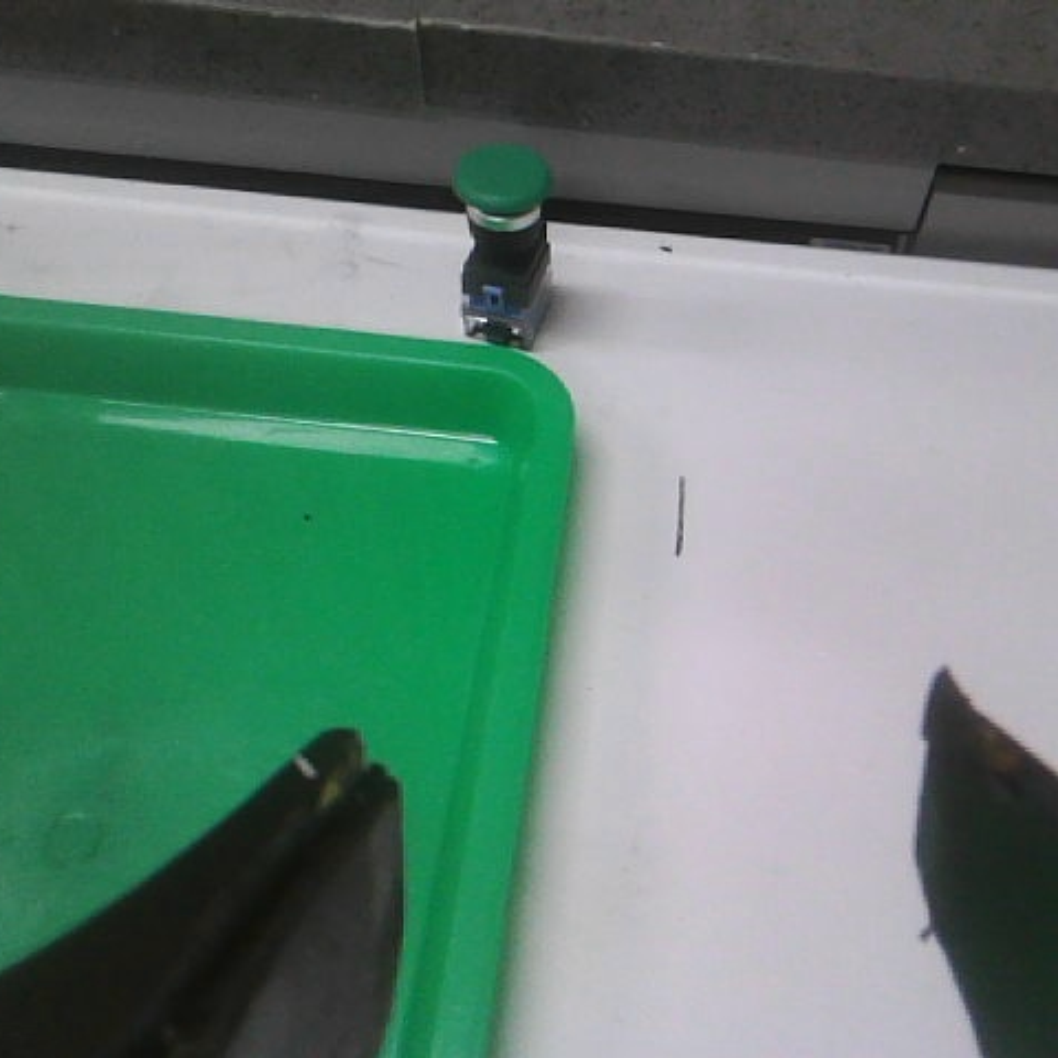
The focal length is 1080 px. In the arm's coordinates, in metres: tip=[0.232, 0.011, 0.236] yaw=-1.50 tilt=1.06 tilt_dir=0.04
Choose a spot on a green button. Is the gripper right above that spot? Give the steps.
Green button: pixel (501, 177)
Where the gripper would land: below the image
Error right in the image ≈ -0.047 m
Error up in the image ≈ 0.313 m
Image right, in the arm's axes = (cos(yaw), sin(yaw)) = (cos(-1.50), sin(-1.50)) = (0.071, -0.997)
Image up, in the arm's axes = (-sin(yaw), cos(yaw)) = (0.997, 0.071)
Move = error right * image right + error up * image up = -0.047 * (0.071, -0.997) + 0.313 * (0.997, 0.071) = (0.309, 0.069) m
Target = tip + move = (0.232, 0.011) + (0.309, 0.069) = (0.541, 0.080) m
Length of the move = sqrt(0.309^2 + 0.069^2) = 0.317 m
Lined up (within 0.02 m)? 0.317 >= 0.02, so no
